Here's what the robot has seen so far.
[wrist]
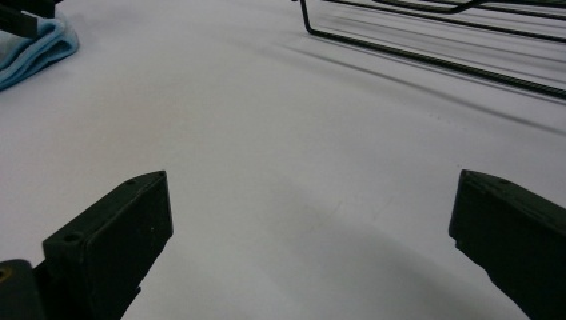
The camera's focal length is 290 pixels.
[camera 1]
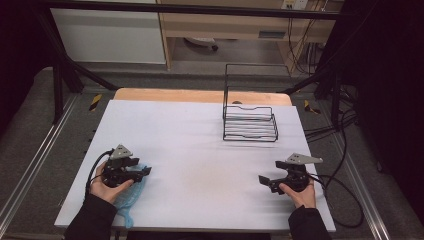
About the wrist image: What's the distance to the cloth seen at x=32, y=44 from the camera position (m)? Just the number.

0.322

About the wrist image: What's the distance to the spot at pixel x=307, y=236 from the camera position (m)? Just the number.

0.144

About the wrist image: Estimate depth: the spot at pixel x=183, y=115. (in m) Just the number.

0.226

